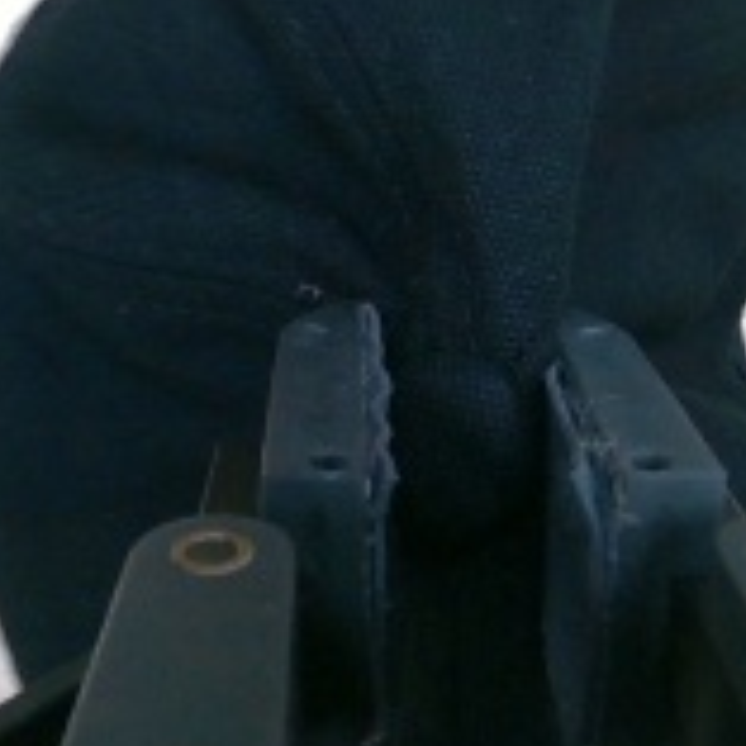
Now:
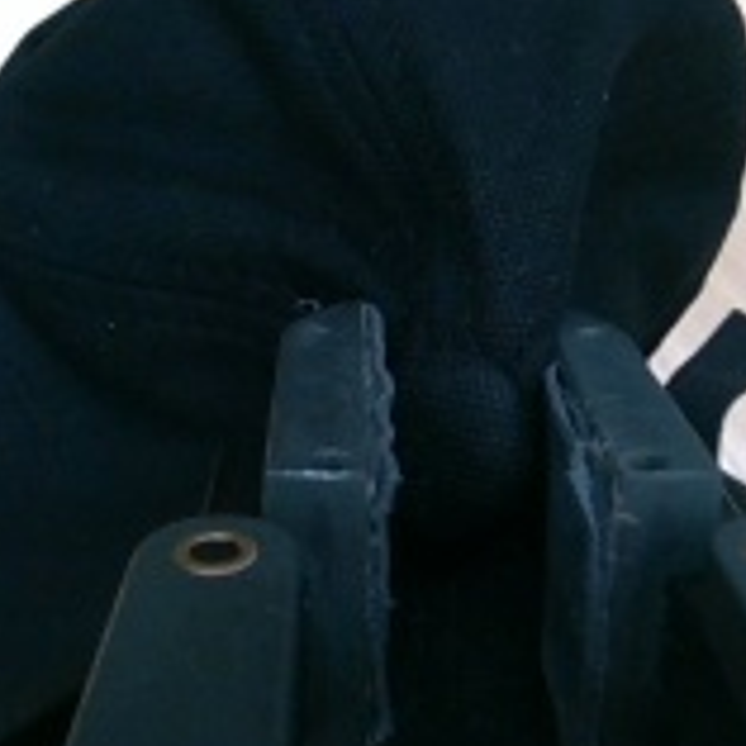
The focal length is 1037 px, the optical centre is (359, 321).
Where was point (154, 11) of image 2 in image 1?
moved
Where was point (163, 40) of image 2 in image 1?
moved
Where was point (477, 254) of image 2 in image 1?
moved
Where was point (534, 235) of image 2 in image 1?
moved
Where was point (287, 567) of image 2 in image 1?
on the gripper
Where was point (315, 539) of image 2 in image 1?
on the gripper
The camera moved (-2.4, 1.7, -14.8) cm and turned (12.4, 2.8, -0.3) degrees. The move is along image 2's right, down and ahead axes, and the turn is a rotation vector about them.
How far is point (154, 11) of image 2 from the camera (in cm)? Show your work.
Same point in image 1: it moved, so can't triangulate
Estimated depth ≈ 13.6 cm
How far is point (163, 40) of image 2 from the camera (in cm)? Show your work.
Same point in image 1: it moved, so can't triangulate
Estimated depth ≈ 13.4 cm
